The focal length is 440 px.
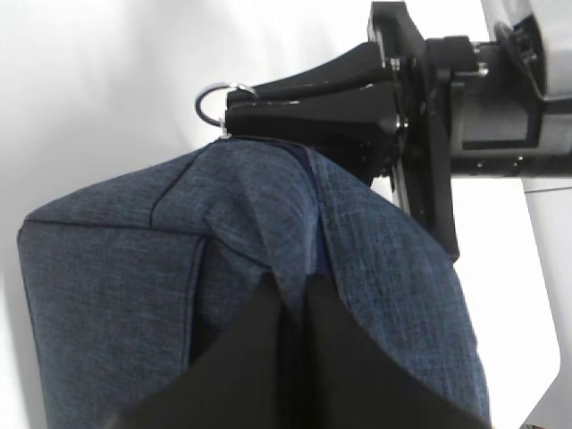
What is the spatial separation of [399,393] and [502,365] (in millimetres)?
562

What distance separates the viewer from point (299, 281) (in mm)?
111

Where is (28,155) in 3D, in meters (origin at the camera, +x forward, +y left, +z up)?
(0.288, 0.167, 0.029)

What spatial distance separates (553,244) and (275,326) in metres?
0.706

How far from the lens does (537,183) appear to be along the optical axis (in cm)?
66.7

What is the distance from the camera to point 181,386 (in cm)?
6.6

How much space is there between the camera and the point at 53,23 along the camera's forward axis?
305 mm

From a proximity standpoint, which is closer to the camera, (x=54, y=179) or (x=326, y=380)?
(x=326, y=380)

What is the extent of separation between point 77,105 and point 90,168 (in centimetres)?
4.5

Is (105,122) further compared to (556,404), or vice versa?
(556,404)

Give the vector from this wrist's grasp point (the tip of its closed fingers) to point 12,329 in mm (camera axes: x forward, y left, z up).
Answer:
(148, 168, -47)

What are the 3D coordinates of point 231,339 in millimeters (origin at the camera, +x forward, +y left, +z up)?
(83, 10, -26)

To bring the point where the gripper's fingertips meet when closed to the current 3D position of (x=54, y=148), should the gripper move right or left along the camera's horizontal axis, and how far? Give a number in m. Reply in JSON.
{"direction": "left", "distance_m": 0.158}

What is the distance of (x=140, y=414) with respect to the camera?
0.188 ft

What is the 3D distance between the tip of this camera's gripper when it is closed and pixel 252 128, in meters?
0.104

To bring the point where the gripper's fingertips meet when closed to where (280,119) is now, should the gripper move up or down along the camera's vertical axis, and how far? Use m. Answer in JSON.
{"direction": "up", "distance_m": 0.067}

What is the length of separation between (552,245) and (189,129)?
58.5 cm

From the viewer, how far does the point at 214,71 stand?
1.248 feet

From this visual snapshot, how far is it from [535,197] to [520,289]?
0.159 m

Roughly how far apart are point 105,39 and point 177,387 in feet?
1.050

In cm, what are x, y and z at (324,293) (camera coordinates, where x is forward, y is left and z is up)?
(10.5, -0.9, -2.2)

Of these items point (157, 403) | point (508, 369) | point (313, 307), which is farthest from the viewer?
point (508, 369)

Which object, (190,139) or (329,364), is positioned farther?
(190,139)

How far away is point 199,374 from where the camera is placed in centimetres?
7.0

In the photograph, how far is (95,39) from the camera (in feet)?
1.054

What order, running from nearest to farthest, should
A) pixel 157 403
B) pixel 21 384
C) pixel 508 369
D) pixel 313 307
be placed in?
1. pixel 157 403
2. pixel 313 307
3. pixel 21 384
4. pixel 508 369

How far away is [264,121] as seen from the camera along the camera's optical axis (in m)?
0.196
